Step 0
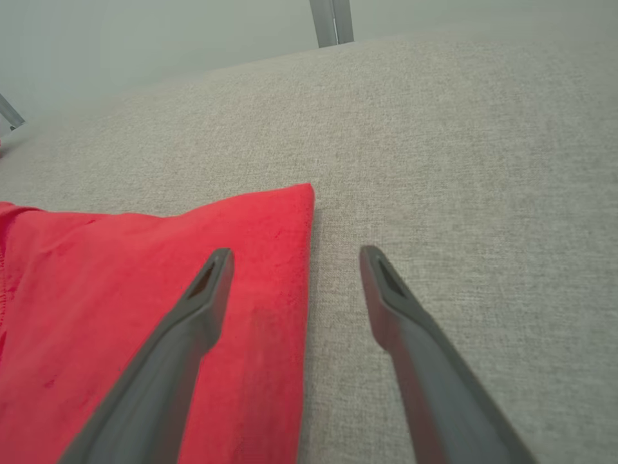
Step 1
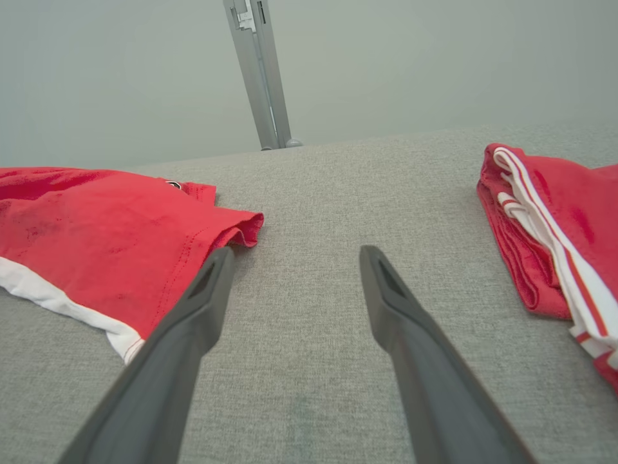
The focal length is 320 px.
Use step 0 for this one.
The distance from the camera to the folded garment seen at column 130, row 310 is 14cm.
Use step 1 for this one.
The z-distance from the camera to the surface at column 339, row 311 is 18cm.
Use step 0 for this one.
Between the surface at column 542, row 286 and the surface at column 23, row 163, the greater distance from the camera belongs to the surface at column 23, row 163.
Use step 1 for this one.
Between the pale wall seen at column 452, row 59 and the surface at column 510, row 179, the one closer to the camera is the surface at column 510, row 179.
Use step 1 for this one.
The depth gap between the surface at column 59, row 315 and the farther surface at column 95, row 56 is 37cm.
